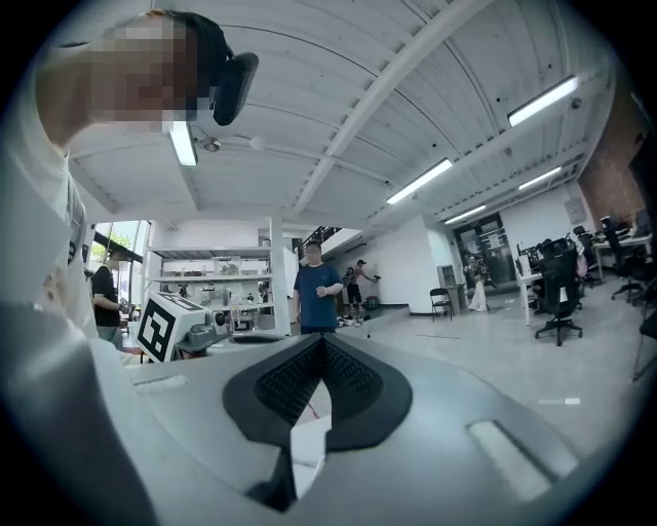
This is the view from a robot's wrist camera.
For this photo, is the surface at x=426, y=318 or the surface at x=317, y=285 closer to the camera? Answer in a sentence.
It's the surface at x=317, y=285.
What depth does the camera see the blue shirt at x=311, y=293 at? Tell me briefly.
Looks like 6.0 ft.
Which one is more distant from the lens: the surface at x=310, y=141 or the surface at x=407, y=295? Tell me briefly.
Farther: the surface at x=407, y=295
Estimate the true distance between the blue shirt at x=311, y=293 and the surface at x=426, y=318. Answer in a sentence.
I'd say 11.7 ft.
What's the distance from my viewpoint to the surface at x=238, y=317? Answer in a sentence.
The camera is 6.7 ft from the surface at x=238, y=317.
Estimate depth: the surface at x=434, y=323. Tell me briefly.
10.2 ft or so.
